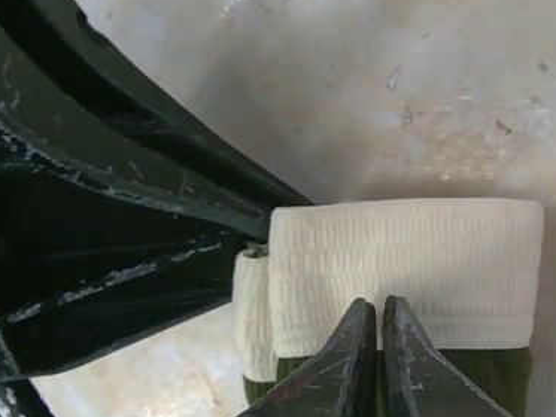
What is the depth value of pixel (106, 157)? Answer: Approx. 13.2 cm
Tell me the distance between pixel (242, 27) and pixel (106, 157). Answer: Approx. 8.0 cm
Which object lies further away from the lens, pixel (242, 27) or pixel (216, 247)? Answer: Pixel (242, 27)
